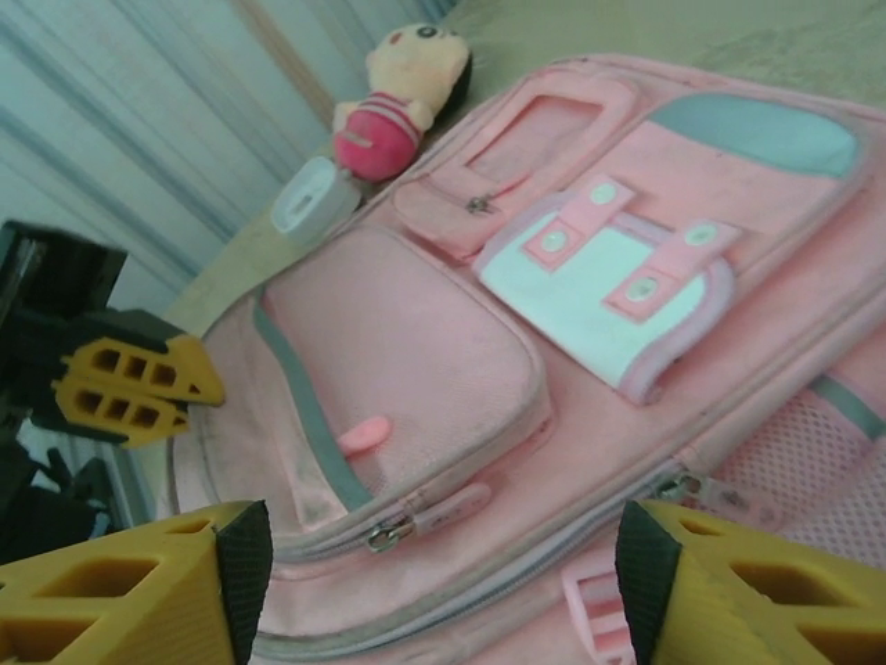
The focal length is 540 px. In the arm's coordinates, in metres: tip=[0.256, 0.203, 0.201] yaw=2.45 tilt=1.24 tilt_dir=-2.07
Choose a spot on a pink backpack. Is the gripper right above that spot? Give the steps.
Pink backpack: pixel (568, 322)
Going straight down, the gripper lands at: (602, 640)
Gap right in the image ≈ 0.007 m, ignoring height (the point only appears left of the landing spot because of the viewpoint)
Gap up in the image ≈ 0.121 m
Image right, in the arm's axes = (cos(yaw), sin(yaw)) = (cos(2.45), sin(2.45)) = (-0.770, 0.638)
Image up, in the arm's axes = (-sin(yaw), cos(yaw)) = (-0.638, -0.770)
Move = gap right × image right + gap up × image up = 0.007 × (-0.770, 0.638) + 0.121 × (-0.638, -0.770) = (-0.083, -0.089) m
New position = tip + move = (0.256, 0.203) + (-0.083, -0.089) = (0.173, 0.114) m
Distance to move = √((-0.083)² + (-0.089)²) = 0.122 m
Lined up (within 0.02 m)? 0.122 ≥ 0.02, so no
